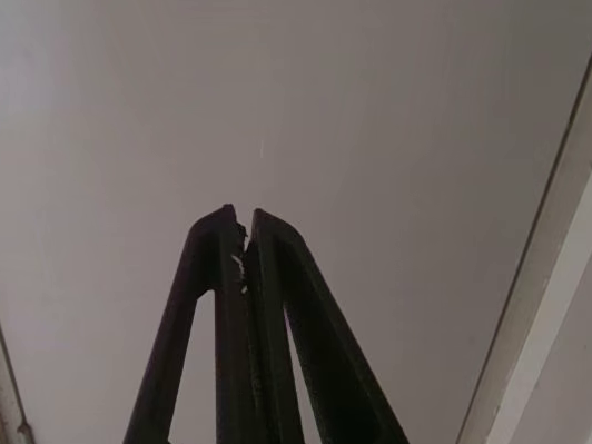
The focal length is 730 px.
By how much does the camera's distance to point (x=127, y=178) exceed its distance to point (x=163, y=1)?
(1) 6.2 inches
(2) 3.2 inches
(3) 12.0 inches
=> 2
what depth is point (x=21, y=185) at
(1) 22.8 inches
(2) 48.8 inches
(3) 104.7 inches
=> 1
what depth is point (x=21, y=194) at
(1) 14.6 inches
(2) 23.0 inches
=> 2
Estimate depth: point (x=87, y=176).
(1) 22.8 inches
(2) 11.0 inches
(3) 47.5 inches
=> 1
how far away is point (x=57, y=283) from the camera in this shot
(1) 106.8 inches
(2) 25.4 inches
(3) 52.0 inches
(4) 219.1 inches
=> 2
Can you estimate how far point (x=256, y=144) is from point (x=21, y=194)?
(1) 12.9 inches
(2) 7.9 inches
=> 2
